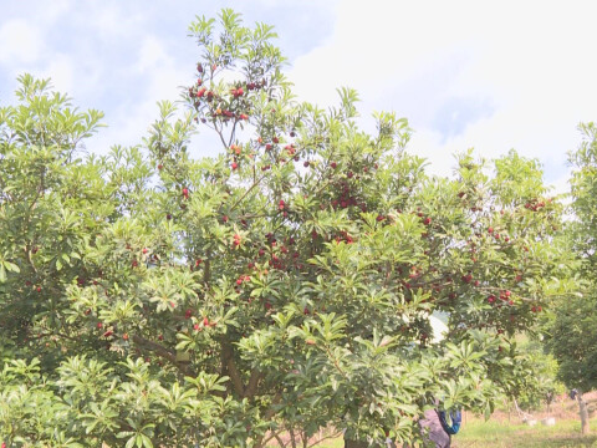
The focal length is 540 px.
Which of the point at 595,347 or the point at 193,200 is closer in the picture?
the point at 193,200

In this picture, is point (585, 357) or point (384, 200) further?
point (585, 357)

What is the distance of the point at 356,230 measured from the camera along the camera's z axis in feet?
19.9

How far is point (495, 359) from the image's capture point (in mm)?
6500

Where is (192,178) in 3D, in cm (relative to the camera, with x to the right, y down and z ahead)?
(-125, -53, 629)

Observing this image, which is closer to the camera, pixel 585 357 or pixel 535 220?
pixel 535 220

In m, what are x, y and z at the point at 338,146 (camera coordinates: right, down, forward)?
(0.47, -0.90, 6.30)

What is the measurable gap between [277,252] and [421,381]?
2.28m

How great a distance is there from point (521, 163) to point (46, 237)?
280 inches

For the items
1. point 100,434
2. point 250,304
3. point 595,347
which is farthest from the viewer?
point 595,347

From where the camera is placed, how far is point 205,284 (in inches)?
235

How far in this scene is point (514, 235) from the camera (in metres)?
6.73

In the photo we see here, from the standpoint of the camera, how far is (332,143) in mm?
6344

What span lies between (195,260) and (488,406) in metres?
3.51

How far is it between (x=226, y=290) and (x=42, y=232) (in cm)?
198

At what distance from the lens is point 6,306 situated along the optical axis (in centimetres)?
606

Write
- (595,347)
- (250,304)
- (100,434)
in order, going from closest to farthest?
1. (100,434)
2. (250,304)
3. (595,347)

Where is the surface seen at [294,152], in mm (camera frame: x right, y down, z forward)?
(-56, -882, 6649)

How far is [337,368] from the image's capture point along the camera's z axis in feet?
16.2

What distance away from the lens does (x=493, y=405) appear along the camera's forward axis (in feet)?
18.9

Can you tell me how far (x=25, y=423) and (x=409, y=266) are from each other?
4468 millimetres

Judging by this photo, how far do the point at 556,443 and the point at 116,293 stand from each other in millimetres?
19494

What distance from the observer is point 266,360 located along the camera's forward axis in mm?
5382
